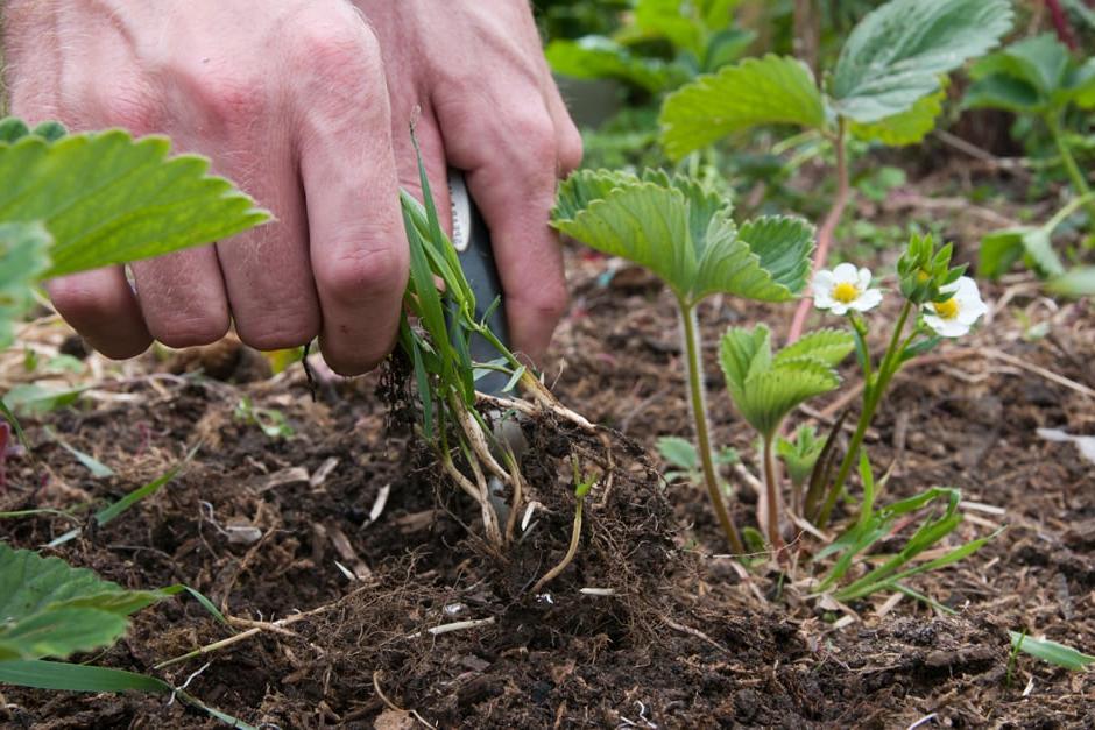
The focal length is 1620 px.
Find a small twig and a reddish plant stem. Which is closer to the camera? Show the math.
Small twig: pixel (569, 552), depth ≈ 39.4 cm
Reddish plant stem: pixel (825, 231), depth ≈ 54.4 cm
Comparison: 39.4 < 54.4
Answer: small twig
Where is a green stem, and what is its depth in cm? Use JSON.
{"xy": [701, 425], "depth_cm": 45.3}
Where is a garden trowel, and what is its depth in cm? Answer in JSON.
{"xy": [484, 298], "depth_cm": 44.4}
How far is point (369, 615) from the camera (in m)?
0.40
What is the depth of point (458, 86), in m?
0.45
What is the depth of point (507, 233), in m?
0.45
